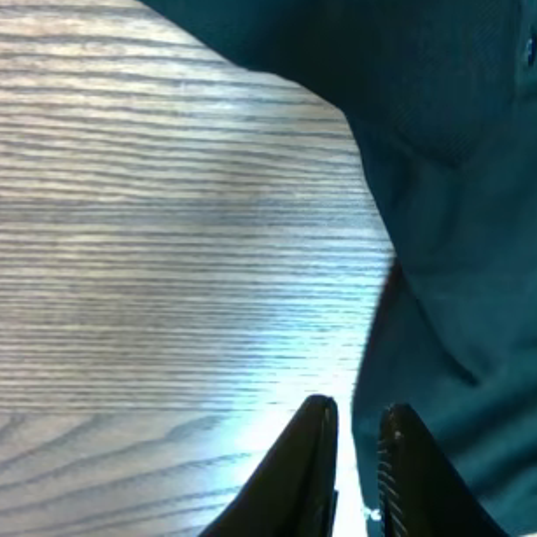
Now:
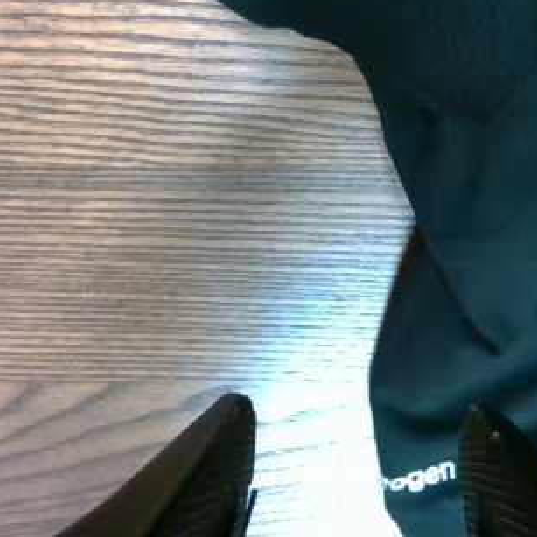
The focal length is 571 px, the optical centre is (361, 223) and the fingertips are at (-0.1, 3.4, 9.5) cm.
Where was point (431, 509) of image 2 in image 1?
out of view
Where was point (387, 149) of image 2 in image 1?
[367, 184]
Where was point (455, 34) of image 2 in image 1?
[429, 81]
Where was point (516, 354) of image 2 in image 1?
[495, 383]
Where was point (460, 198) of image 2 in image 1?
[439, 232]
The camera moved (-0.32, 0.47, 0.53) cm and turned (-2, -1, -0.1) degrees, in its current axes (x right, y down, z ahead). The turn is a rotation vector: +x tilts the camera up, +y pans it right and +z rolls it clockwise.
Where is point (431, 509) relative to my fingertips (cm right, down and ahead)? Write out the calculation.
Match in image 1: out of view, so can't triangulate
Depth by eye ≈ 24.4 cm
Right of the camera = (x − centre x) × depth ÷ focal length = (431 − 361) × 24.4 ÷ 571 = 3.0 cm
Down from the camera = (y − centre y) × depth ÷ focal length = (509 − 223) × 24.4 ÷ 571 = 12.2 cm
Offset = (right, down, depth) − fingertips = (3.0, 12.2, 24.4) − (-0.1, 3.4, 9.5) = (3.1, 8.8, 14.9) cm
Would closing now pinch that exact spot? no
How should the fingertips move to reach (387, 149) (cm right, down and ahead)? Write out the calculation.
Match in image 1: (367, 184)
Lens distortion: small
With the camera's turn undone = (367, 184) rotated by (2, 1, 0.1) degrees = (377, 164)
Disparity in y = 164 − 149 = 15 px
Pixels from centre = 164 − 223 = -59 px
Depth = (focal length × move down − pixels from centre × move ahead) ÷ disparity = (571 × 0.47 − (-59) × 0.53) ÷ 15 = (268.37 − (-31.27)) ÷ 15 = 299.64 ÷ 15 = 20.0 cm
Right of the camera = (x − centre x) × depth ÷ focal length = (387 − 361) × 20.0 ÷ 571 = 0.9 cm
Down from the camera = (y − centre y) × depth ÷ focal length = (149 − 223) × 20.0 ÷ 571 = -2.6 cm
Offset = (right, down, depth) − fingertips = (0.9, -2.6, 20.0) − (-0.1, 3.4, 9.5) = (1.0, -6.0, 10.5) cm
Would closing now pinch that exact spot? no
